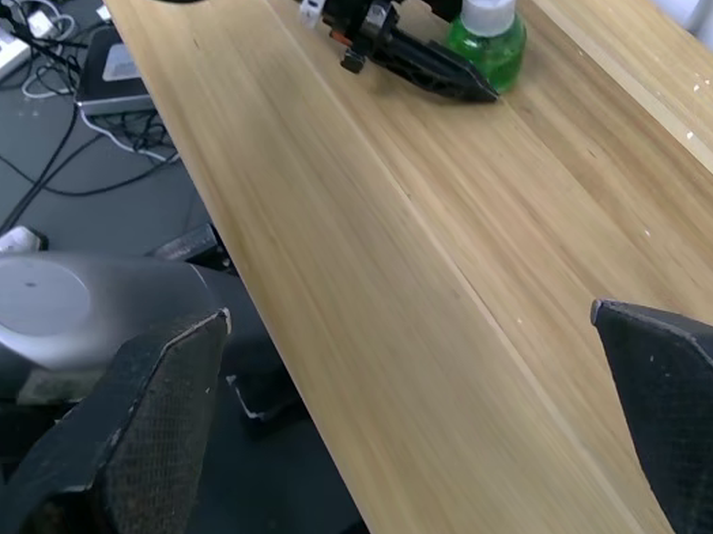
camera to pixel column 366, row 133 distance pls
0.314 m.
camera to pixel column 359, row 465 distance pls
0.249 m.
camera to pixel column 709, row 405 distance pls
0.070 m.
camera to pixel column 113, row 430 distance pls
0.062 m.
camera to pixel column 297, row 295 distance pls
0.288 m.
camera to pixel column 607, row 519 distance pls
0.223 m.
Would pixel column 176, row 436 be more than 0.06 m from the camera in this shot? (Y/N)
Y.
